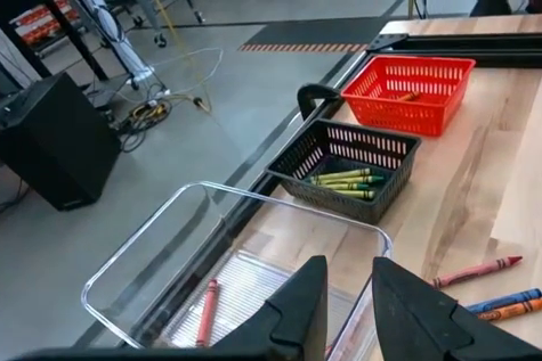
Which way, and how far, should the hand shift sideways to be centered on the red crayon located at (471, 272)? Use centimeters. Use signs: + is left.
-13.1
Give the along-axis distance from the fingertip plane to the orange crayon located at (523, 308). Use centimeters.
16.2
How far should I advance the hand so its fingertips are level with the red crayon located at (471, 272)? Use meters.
0.202
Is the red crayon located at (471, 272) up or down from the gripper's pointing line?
down
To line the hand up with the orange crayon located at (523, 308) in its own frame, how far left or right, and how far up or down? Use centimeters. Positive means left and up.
(-16.0, -12.7)
